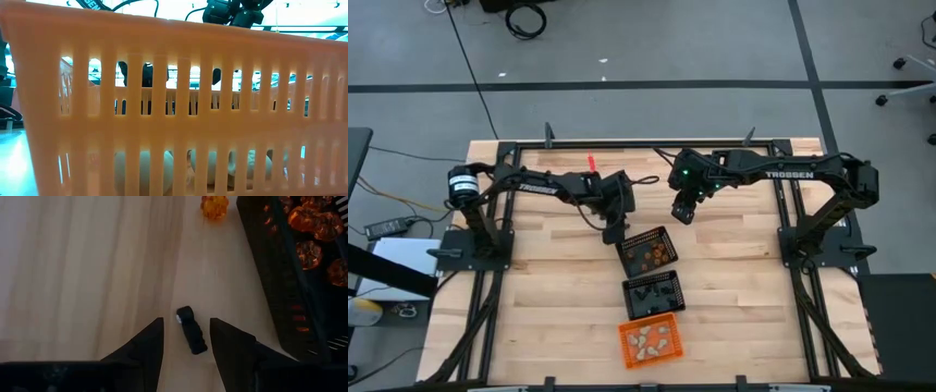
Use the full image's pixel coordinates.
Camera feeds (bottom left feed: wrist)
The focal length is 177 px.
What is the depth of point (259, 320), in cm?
14.4
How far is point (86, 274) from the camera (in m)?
0.135
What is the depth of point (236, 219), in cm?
15.2
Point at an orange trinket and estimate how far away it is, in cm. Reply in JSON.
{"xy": [214, 206], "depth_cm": 14.1}
